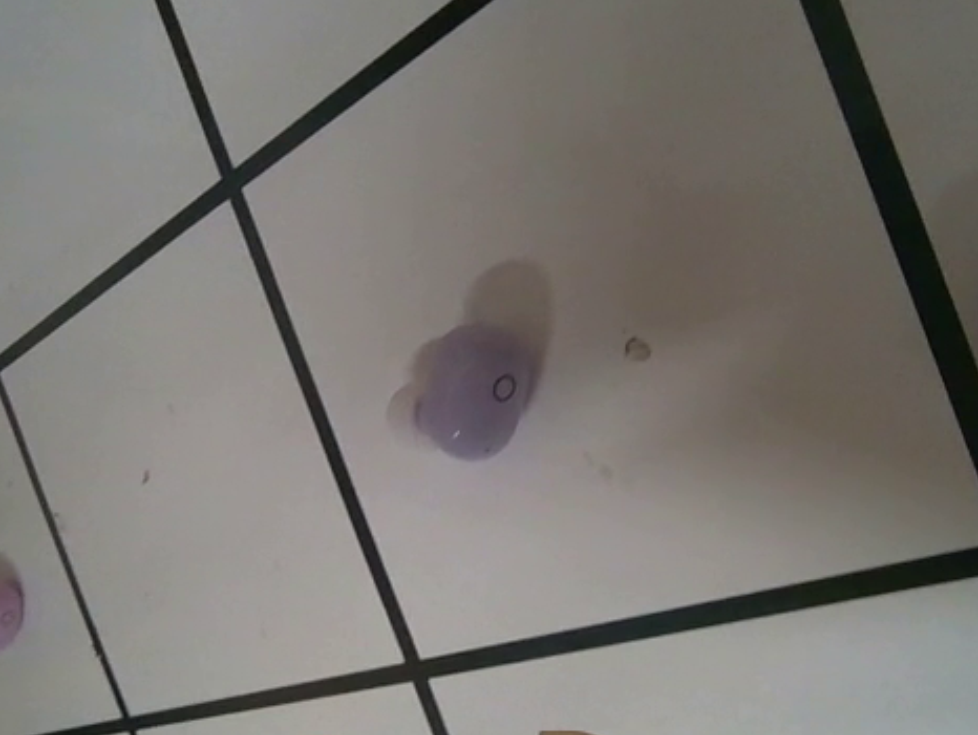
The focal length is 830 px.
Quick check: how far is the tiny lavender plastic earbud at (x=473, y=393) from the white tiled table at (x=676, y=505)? Around 3.5cm
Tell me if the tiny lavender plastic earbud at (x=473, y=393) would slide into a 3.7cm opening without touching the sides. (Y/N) Y
